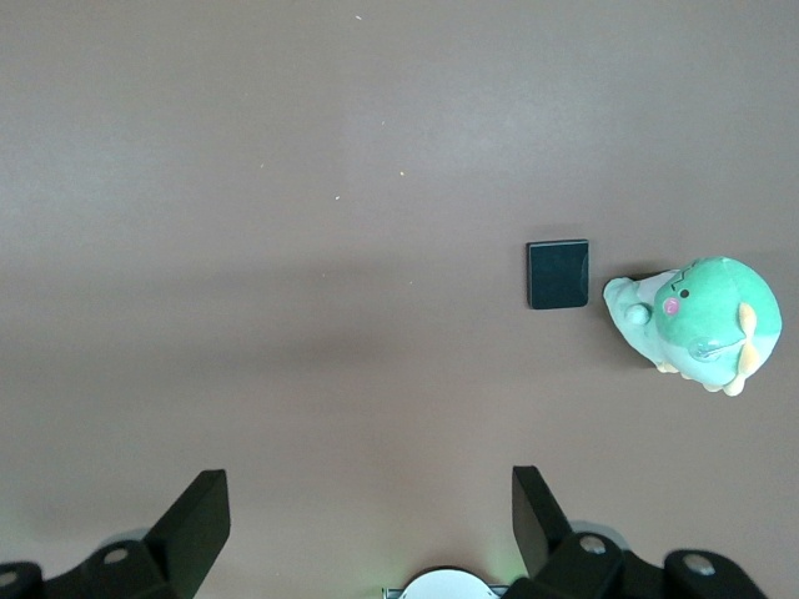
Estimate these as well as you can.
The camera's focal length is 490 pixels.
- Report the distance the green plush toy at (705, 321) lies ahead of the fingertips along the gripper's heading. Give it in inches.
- About 10.7 inches along the axis.
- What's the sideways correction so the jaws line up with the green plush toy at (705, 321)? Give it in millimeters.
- Probably 289 millimeters to the right.
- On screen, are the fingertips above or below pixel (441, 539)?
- The fingertips appear above pixel (441, 539) in the photo.
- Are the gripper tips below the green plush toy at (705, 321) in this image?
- Yes.
